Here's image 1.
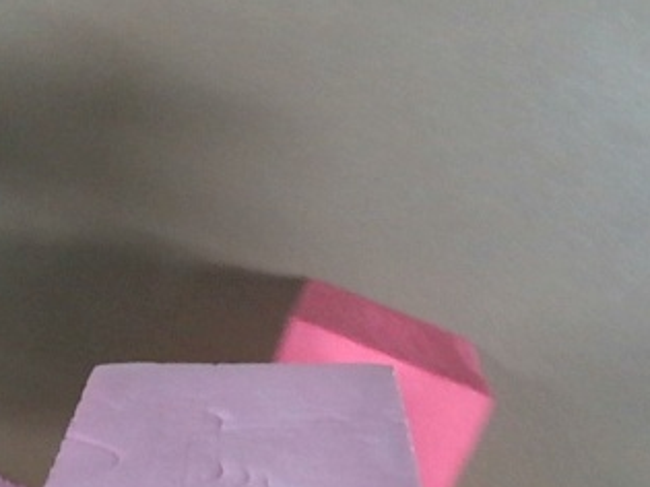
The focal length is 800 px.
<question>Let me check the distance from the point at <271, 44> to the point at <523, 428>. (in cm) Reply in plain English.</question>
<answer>About 15.8 centimetres.</answer>
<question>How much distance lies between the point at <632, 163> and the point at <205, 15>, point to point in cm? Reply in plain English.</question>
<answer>Close to 15.0 centimetres.</answer>
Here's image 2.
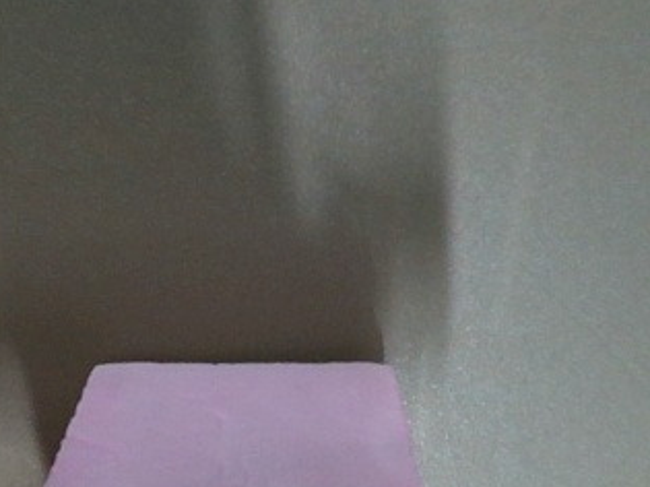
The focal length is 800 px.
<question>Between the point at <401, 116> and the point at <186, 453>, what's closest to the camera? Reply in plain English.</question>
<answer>The point at <186, 453> is nearer.</answer>
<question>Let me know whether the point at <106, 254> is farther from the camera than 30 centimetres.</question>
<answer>Nope.</answer>
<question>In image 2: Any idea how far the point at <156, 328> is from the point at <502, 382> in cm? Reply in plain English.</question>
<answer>I get 7.8 centimetres.</answer>
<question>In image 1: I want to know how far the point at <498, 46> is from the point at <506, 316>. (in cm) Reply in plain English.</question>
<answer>9.0 centimetres</answer>
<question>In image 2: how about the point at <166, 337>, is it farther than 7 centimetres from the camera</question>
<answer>Yep.</answer>
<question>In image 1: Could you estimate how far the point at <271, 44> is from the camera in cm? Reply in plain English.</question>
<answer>27.0 centimetres, roughly.</answer>
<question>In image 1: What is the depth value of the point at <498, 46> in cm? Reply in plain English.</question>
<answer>It's 26.3 centimetres away.</answer>
